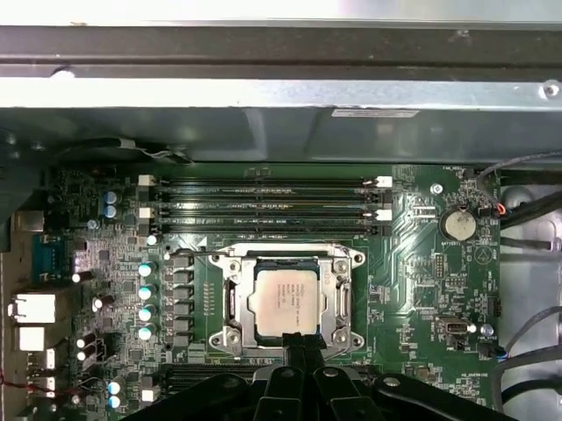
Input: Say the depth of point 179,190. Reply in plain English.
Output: 8.9 inches.
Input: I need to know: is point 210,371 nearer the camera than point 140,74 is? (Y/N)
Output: N
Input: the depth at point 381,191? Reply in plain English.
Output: The camera is 8.7 inches from point 381,191.
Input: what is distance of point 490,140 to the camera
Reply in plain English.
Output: The depth is 6.5 inches.
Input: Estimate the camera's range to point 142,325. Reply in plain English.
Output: The camera is 9.1 inches from point 142,325.
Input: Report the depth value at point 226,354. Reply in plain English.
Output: Around 9.1 inches.
